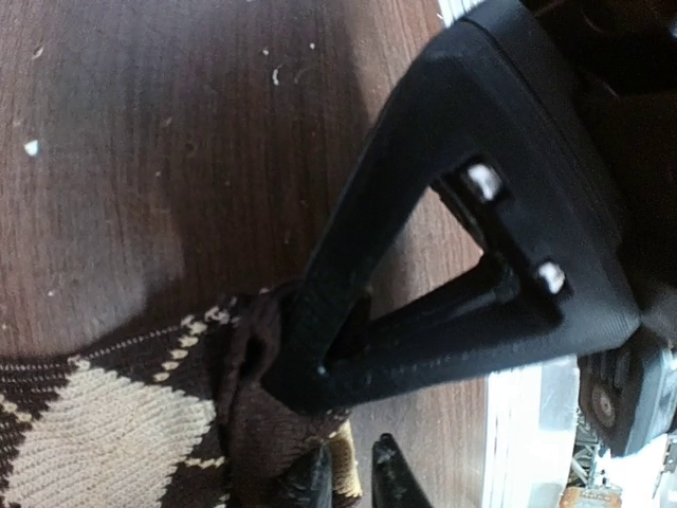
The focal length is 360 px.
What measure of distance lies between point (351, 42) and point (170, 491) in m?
0.156

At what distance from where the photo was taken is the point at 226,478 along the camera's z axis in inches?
2.93

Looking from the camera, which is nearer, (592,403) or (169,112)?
(169,112)

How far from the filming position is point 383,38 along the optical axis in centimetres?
13.7

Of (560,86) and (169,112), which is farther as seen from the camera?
(169,112)

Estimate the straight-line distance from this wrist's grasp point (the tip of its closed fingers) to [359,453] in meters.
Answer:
0.025

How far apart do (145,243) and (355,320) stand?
0.159 ft

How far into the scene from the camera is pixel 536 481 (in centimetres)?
34.0

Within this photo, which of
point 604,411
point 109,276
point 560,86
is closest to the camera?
point 560,86

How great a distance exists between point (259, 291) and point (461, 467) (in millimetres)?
165

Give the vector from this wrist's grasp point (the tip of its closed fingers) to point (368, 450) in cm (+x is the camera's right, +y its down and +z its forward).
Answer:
(0.6, 1.4, 2.4)

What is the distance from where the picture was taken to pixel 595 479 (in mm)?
2205

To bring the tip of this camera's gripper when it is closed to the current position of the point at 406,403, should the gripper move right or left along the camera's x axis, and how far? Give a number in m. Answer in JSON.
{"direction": "right", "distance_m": 0.023}

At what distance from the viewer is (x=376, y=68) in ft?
0.428

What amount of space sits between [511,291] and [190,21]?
0.103 metres

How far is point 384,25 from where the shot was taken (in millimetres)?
138

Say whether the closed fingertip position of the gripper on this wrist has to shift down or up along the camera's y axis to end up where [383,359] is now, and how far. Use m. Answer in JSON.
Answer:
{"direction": "up", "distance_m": 0.034}

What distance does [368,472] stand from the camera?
0.117 meters

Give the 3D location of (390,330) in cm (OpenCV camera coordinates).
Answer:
(1.0, 1.5, 7.9)

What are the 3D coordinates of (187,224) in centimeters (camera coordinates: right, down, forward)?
(-3.6, -0.9, 7.5)

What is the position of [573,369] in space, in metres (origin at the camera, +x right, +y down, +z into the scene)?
(0.383, 0.178, 0.503)

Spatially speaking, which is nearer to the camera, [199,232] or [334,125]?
[199,232]

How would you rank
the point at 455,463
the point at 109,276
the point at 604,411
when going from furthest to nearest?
the point at 455,463 > the point at 604,411 > the point at 109,276

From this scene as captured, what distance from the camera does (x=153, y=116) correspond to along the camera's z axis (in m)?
0.068

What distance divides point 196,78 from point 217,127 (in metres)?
0.014

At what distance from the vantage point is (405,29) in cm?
15.2

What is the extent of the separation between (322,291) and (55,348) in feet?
0.180
